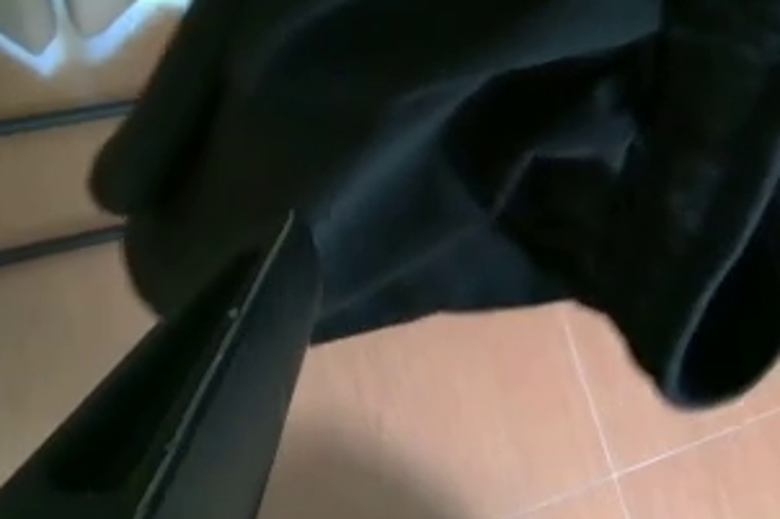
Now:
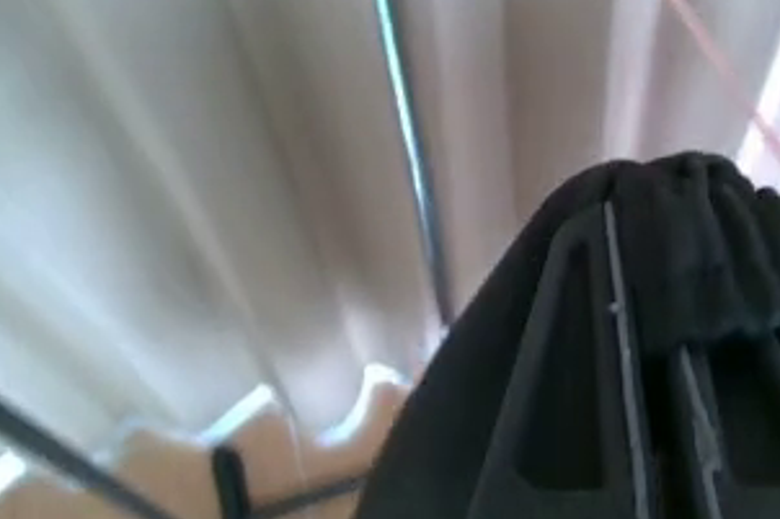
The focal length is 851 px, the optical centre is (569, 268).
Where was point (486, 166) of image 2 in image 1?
out of view
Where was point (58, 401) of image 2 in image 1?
out of view
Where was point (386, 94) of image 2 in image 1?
out of view
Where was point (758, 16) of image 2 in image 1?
out of view
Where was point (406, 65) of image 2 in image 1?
out of view
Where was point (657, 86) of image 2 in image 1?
out of view
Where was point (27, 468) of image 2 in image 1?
out of view
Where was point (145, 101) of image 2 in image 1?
out of view
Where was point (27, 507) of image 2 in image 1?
out of view
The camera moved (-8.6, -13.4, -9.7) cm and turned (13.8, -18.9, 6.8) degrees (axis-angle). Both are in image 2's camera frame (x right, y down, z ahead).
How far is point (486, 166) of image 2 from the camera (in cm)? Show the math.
Match in image 1: out of view, so can't triangulate
Estimated depth ≈ 93.6 cm
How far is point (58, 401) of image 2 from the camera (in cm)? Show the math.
Match in image 1: out of view, so can't triangulate
Estimated depth ≈ 112.7 cm
